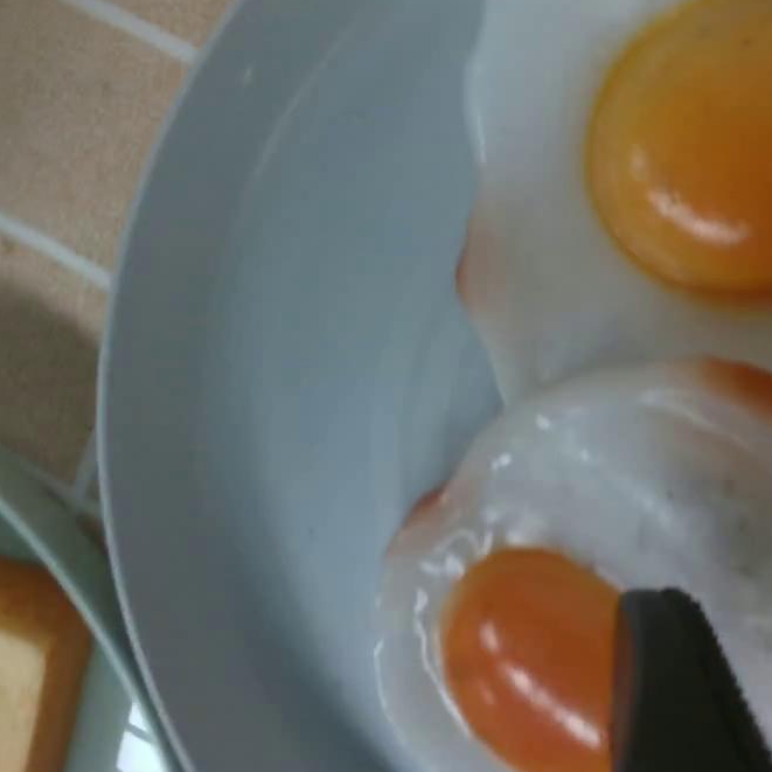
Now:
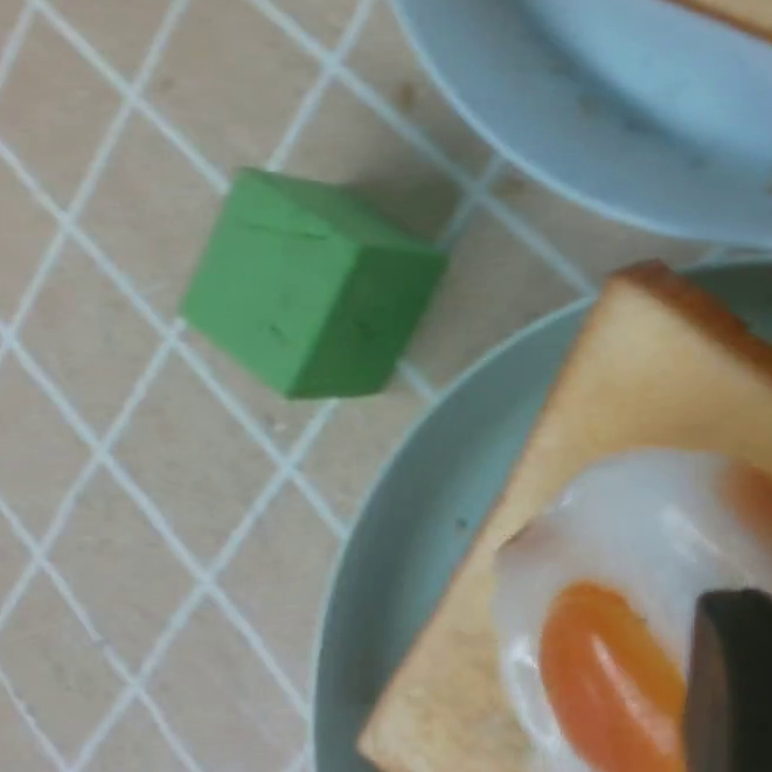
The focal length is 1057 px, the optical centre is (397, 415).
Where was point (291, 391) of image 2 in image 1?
out of view
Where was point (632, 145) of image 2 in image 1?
out of view
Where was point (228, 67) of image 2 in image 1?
out of view
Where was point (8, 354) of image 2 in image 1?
out of view
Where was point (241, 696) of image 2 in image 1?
out of view
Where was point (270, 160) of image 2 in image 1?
out of view
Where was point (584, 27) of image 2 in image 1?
out of view
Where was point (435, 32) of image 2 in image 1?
out of view
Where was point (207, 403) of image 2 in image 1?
out of view
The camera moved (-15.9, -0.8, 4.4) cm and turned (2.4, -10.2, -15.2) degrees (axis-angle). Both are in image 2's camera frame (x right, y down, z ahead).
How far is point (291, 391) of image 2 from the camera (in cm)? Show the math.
In image 1: out of view, so can't triangulate
Estimated depth: about 20.8 cm
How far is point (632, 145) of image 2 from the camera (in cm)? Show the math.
In image 1: out of view, so can't triangulate
Estimated depth: about 19.3 cm
